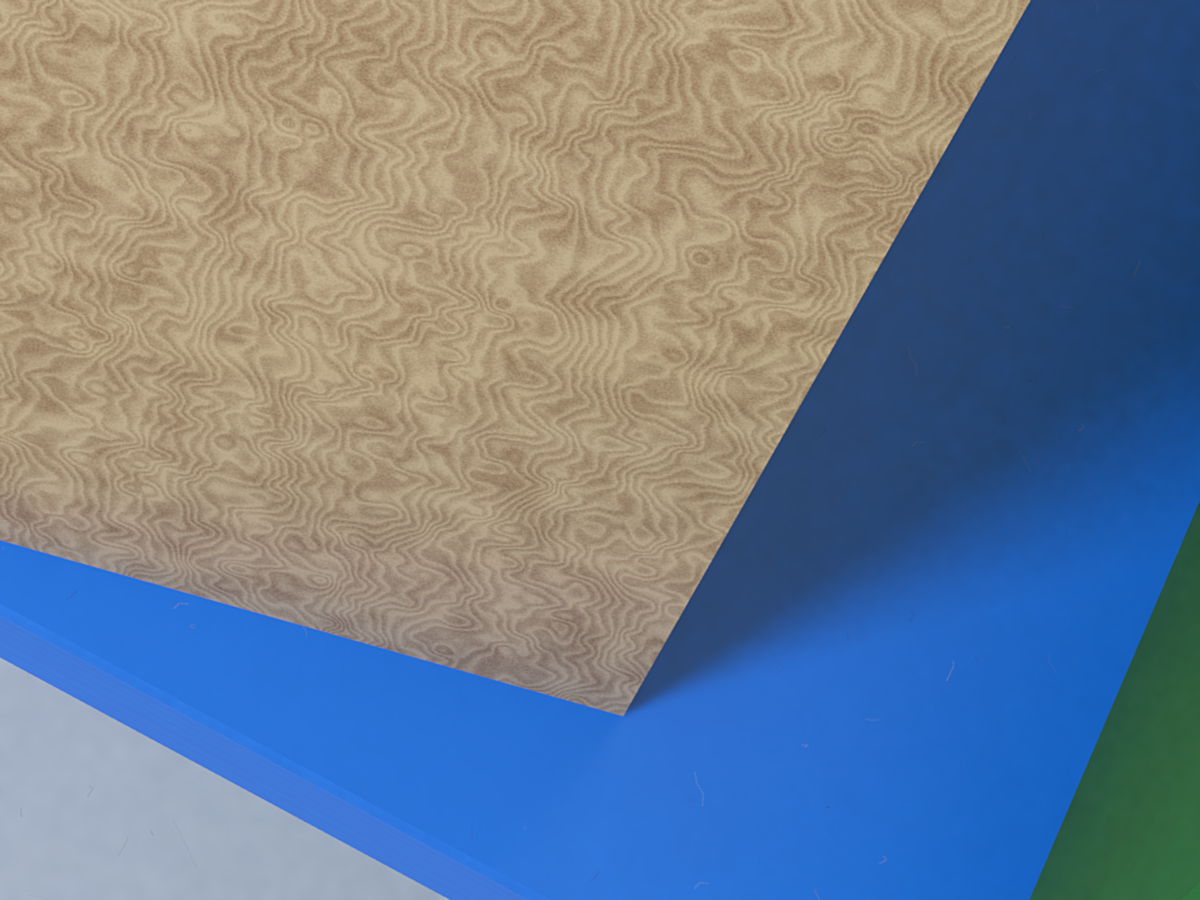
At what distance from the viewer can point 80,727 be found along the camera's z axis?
1.72 meters

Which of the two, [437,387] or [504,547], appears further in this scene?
[504,547]

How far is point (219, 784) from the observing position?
172.3 cm

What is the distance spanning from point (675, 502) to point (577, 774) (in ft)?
0.39

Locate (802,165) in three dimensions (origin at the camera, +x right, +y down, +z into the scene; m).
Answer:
(0.041, -0.058, 0.688)

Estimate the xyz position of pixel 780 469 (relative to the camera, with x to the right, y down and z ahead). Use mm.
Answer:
(52, 6, 963)

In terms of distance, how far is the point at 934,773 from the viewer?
3.043ft

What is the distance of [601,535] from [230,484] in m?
0.10

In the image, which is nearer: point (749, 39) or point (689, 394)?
point (749, 39)

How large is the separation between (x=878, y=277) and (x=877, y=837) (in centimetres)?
18.0

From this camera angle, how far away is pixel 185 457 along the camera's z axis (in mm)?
840

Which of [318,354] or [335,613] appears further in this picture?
[335,613]

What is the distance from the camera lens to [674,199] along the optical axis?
707 millimetres

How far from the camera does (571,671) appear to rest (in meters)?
0.90

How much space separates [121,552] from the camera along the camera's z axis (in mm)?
890

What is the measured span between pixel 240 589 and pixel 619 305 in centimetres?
19.3

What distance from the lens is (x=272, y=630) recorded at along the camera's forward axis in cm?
90.3

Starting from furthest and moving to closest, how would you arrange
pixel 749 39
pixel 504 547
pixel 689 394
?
1. pixel 504 547
2. pixel 689 394
3. pixel 749 39

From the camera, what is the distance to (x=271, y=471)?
0.84 metres

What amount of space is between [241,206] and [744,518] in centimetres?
25.5

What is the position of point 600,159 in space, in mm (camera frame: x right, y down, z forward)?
(0, -60, 700)

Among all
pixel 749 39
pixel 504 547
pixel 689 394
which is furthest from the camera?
pixel 504 547

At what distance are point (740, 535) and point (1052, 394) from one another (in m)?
0.11
